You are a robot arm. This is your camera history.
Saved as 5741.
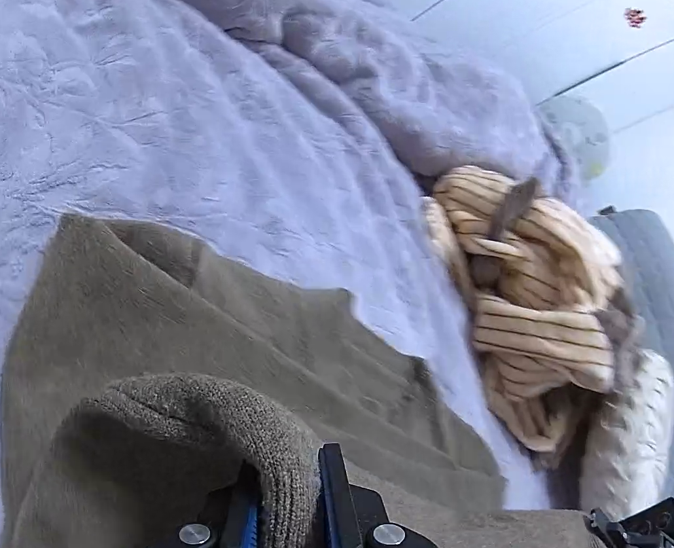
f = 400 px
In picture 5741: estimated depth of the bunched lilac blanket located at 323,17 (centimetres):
40.6
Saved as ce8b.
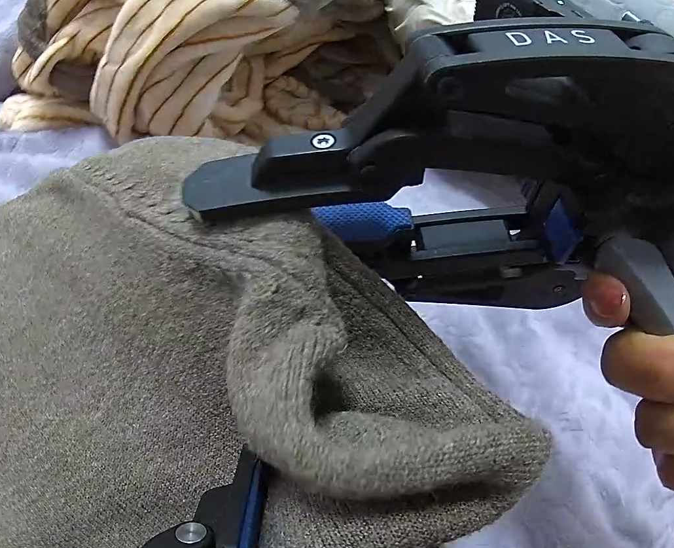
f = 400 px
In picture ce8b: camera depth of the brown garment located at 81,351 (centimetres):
11.7
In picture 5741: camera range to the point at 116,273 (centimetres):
15.6
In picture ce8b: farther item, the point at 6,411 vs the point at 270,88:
point at 270,88
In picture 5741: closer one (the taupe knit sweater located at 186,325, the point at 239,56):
taupe knit sweater located at 186,325
